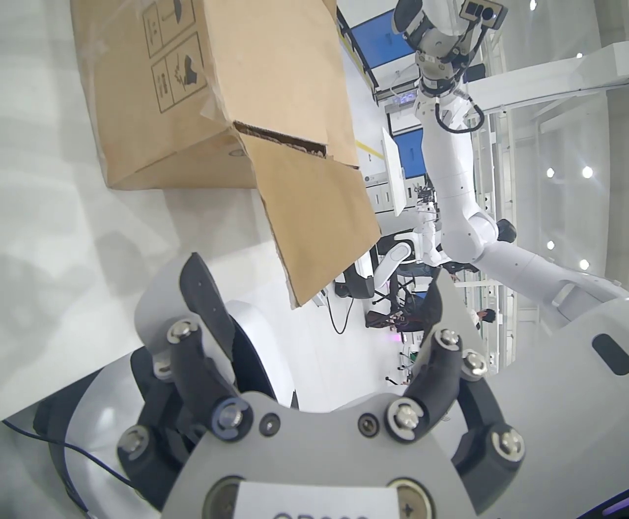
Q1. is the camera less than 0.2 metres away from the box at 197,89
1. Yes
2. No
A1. 1. Yes

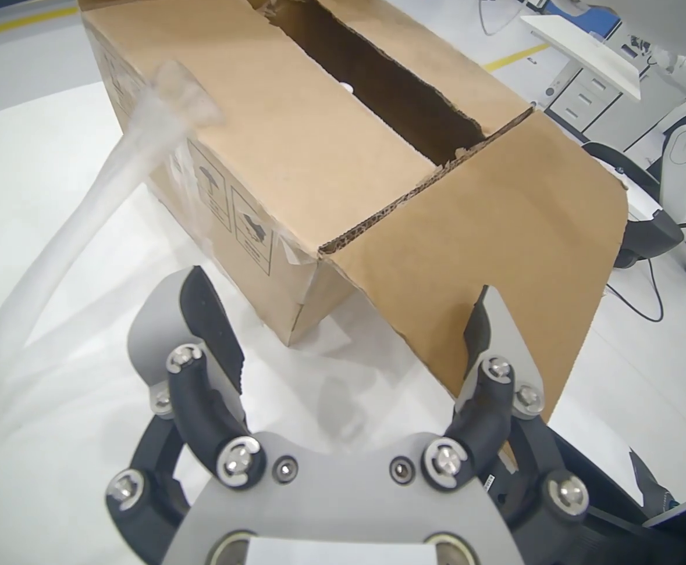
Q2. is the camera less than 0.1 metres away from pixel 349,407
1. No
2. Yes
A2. 1. No

